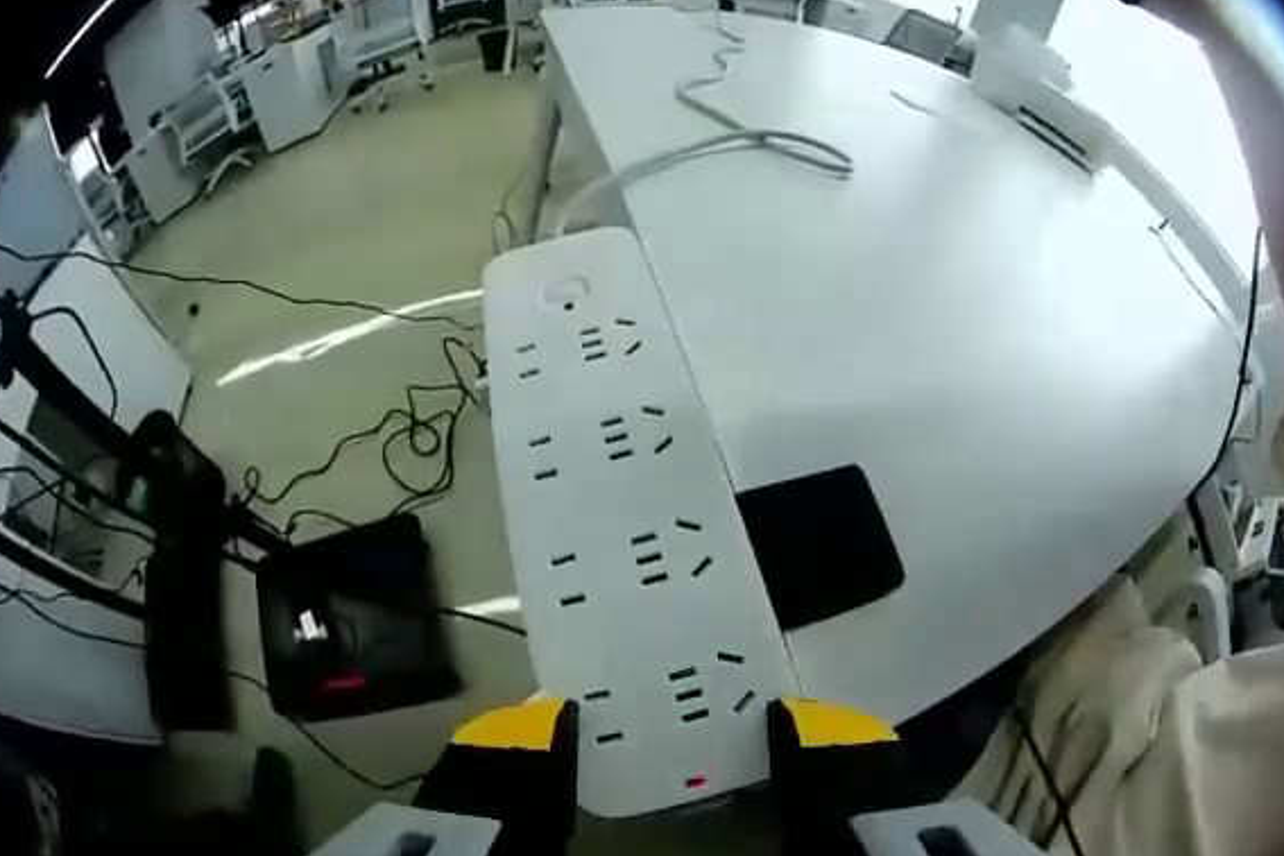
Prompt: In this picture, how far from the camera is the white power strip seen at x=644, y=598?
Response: 5.4 inches

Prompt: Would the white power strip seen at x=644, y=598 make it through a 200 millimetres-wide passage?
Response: Yes

